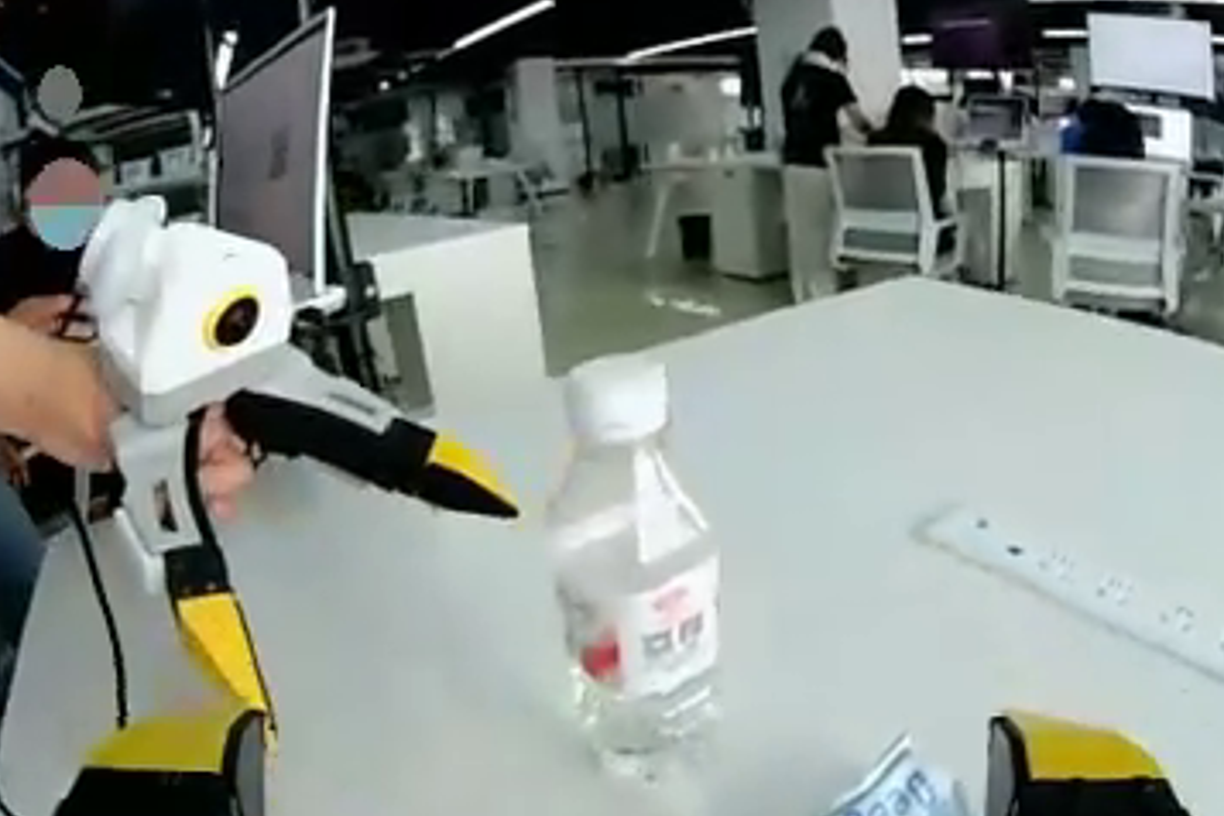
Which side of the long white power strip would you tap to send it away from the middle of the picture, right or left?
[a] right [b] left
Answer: b
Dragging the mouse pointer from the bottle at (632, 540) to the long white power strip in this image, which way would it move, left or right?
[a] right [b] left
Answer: a
